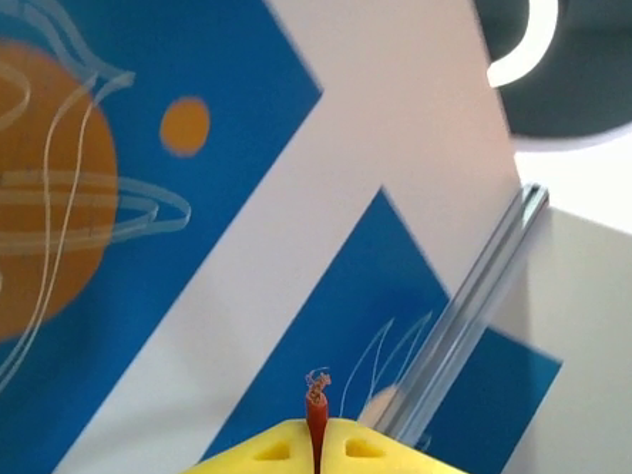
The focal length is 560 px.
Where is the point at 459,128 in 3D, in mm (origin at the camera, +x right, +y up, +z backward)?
(148, 112, -580)

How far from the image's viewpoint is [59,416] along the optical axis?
34.3 centimetres

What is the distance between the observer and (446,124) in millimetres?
562

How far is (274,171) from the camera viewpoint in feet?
1.34

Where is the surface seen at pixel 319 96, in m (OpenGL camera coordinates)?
(0.003, 0.104, -0.416)

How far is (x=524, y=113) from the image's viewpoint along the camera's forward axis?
2732 millimetres

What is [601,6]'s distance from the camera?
7.220 feet

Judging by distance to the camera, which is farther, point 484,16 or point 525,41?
point 484,16

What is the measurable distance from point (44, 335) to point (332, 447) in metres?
0.29

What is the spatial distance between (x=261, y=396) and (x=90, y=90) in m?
0.30

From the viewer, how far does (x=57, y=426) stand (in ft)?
1.13

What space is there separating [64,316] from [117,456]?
126mm

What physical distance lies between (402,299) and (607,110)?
6.925 feet

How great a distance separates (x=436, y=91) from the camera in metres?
0.53

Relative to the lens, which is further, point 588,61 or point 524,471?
point 588,61

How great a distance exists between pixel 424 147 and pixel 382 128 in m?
0.08

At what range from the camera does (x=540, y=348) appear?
0.67 meters

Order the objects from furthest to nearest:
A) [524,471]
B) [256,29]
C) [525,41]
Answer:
[525,41], [524,471], [256,29]

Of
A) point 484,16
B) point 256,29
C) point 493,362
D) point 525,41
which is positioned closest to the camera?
point 256,29

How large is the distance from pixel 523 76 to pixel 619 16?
0.43 meters

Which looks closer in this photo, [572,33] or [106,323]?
[106,323]

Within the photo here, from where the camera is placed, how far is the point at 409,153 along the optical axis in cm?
52.9

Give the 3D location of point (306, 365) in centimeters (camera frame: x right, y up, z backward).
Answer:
(-0.9, -12.0, -52.2)
